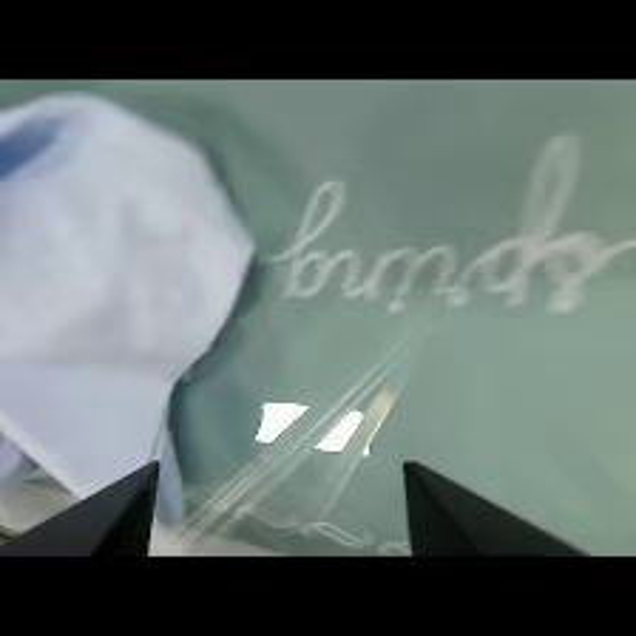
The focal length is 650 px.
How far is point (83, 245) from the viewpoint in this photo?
271 millimetres

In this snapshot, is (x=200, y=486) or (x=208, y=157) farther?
(x=200, y=486)

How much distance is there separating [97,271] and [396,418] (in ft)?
0.45

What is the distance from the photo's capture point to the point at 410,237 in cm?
19.1

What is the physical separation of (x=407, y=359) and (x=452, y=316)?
23mm

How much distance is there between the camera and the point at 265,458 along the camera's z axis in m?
0.27

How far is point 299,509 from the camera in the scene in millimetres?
273

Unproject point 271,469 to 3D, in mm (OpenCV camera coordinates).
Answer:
(-2, 49, 271)

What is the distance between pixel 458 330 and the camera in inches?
7.76

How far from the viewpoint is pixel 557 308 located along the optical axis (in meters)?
0.18

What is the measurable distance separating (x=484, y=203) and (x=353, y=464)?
0.11 meters

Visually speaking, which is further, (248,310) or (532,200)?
(248,310)

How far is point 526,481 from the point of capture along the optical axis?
0.677 feet

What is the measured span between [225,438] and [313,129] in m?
0.14

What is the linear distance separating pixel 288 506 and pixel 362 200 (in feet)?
0.46

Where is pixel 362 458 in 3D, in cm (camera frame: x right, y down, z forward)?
(3.2, 3.9, 24.1)

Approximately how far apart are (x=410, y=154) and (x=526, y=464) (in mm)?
101

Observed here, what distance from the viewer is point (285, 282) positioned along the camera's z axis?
0.735 feet

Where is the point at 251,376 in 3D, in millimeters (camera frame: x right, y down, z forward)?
(-10, 9, 254)

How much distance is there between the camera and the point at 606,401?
182 millimetres

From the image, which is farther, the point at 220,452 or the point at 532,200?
the point at 220,452
